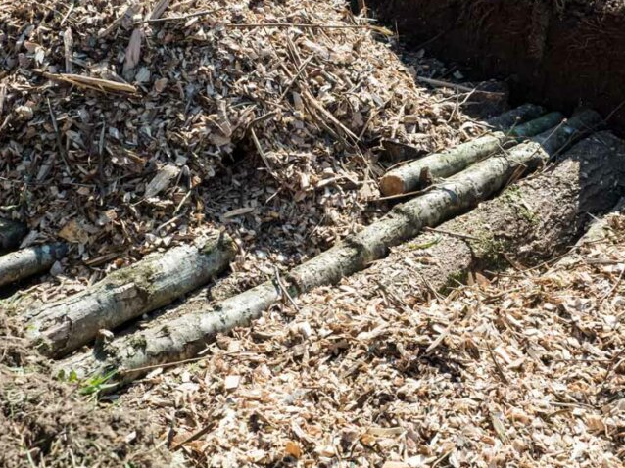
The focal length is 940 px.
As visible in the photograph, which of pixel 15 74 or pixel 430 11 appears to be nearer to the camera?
pixel 15 74

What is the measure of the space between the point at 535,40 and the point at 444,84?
65 cm

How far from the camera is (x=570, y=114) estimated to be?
5.94 m

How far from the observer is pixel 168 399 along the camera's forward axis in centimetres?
386

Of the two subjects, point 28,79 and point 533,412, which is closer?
point 533,412

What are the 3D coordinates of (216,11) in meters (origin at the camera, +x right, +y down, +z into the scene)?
(-0.50, -1.16, 4.86)

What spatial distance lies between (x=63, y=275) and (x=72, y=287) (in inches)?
4.4

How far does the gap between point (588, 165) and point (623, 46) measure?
801 millimetres

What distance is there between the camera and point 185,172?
4481 millimetres

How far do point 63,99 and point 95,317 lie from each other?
1.17 m

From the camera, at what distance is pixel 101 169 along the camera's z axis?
4.44m

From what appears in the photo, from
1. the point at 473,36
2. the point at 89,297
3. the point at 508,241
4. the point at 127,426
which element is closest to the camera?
the point at 127,426

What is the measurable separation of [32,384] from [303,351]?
1.21 m

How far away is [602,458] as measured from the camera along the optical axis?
3.77m

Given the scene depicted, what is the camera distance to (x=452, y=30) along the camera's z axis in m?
6.17

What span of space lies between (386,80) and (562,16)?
48.9 inches

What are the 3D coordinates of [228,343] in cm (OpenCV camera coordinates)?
(-37, 48, 415)

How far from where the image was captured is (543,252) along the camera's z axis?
508 cm

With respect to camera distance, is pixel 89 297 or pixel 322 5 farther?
pixel 322 5

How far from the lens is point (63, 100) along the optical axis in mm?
4537

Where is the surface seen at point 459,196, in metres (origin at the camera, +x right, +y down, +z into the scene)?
(0.78, -0.20, 5.00)

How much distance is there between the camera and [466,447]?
11.9ft

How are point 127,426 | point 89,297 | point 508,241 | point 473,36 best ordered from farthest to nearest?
point 473,36 → point 508,241 → point 89,297 → point 127,426
